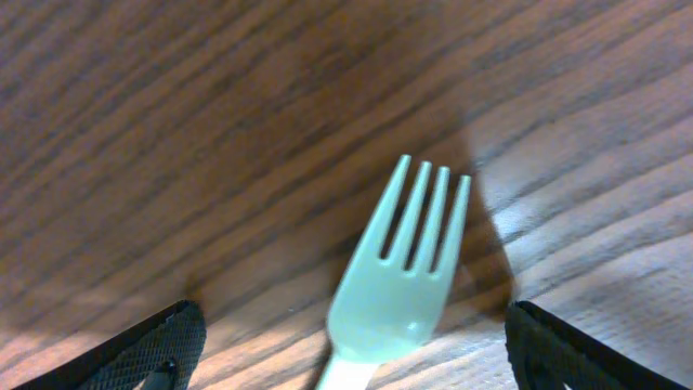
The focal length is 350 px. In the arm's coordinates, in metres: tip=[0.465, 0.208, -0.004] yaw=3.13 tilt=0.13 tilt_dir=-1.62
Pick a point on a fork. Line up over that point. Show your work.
Fork: pixel (388, 303)
Going straight down, the gripper lands at: (345, 319)
Error right in the image ≈ 0.011 m
Error up in the image ≈ 0.007 m
Image right, in the arm's axes = (cos(yaw), sin(yaw)) = (cos(3.13), sin(3.13)) = (-1.000, 0.012)
Image up, in the arm's axes = (-sin(yaw), cos(yaw)) = (-0.012, -1.000)
Move = error right * image right + error up * image up = 0.011 * (-1.000, 0.012) + 0.007 * (-0.012, -1.000) = (-0.011, -0.007) m
Goal = tip + move = (0.465, 0.208) + (-0.011, -0.007) = (0.454, 0.201) m
Distance to move = sqrt((-0.011)^2 + (-0.007)^2) = 0.013 m
Lined up before the move (within 0.02 m)? 0.013 < 0.02, so yes
